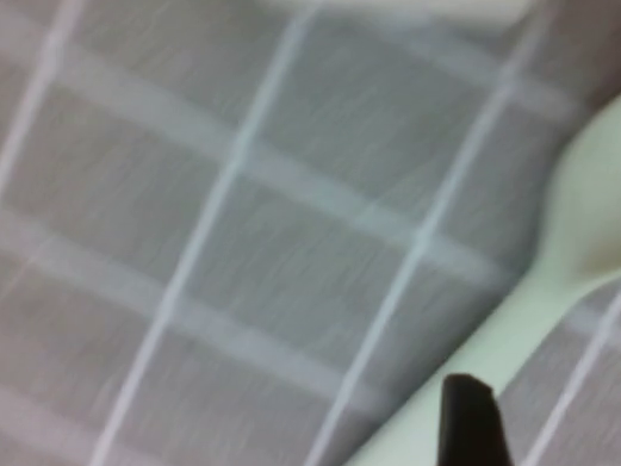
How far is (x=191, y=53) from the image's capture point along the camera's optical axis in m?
0.178

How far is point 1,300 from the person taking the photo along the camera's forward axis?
0.614 feet

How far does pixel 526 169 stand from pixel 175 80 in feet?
0.290

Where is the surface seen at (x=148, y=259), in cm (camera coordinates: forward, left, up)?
(18.4, 4.1, -0.7)

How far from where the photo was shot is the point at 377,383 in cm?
18.4

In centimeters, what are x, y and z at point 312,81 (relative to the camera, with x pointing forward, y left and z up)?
(17.7, -0.1, 3.7)

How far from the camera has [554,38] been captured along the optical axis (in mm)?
172

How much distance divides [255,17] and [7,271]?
0.089 metres

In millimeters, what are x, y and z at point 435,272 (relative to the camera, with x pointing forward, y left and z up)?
(180, -31, -10)

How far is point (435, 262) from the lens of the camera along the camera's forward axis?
180 millimetres

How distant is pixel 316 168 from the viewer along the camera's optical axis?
0.587ft

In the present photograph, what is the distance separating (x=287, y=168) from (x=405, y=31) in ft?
0.143

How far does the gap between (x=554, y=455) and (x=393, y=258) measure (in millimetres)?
65

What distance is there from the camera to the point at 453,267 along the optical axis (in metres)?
0.180

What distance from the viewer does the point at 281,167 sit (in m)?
0.179

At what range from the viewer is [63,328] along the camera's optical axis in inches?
7.36

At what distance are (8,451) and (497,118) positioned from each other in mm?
150

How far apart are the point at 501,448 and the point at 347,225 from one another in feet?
0.313
